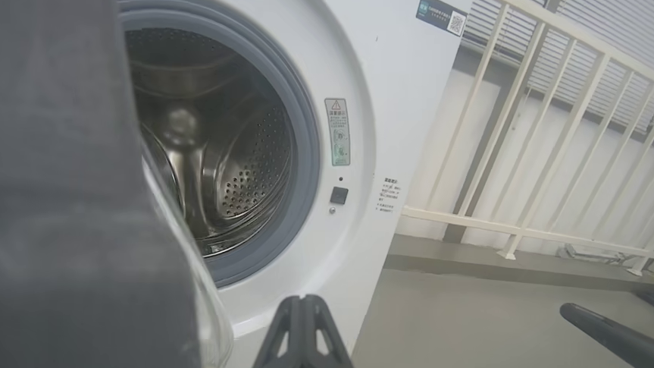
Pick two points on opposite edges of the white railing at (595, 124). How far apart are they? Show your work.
Real size ≈ 72.7 cm
Edge pixels: (547, 240), (625, 53)
Apparent size = √((625 − 547)² + (240 − 53)²) = 203 px
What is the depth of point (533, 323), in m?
1.292
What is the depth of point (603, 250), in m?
1.740
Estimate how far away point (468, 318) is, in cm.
123.4
